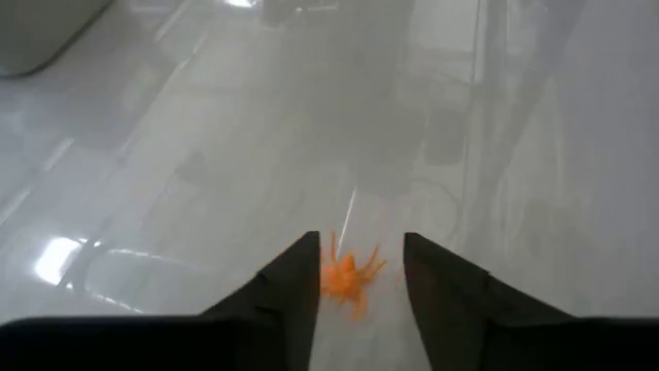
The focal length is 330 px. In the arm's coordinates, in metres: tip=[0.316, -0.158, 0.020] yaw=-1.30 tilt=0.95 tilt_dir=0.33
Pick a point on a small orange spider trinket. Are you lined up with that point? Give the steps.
Small orange spider trinket: pixel (348, 277)
Where the gripper would land, going straight down: (364, 274)
Gap right in the image ≈ -0.007 m
Gap up in the image ≈ -0.001 m
Image right, in the arm's axes = (cos(yaw), sin(yaw)) = (cos(-1.30), sin(-1.30)) = (0.267, -0.964)
Image up, in the arm's axes = (-sin(yaw), cos(yaw)) = (0.964, 0.267)
Move = gap right × image right + gap up × image up = -0.007 × (0.267, -0.964) + (-0.001) × (0.964, 0.267) = (-0.003, 0.006) m
Target = tip + move = (0.316, -0.158) + (-0.003, 0.006) = (0.313, -0.152) m
Distance to move = √((-0.003)² + 0.006²) = 0.007 m
Lined up (within 0.02 m)? 0.007 < 0.02, so yes
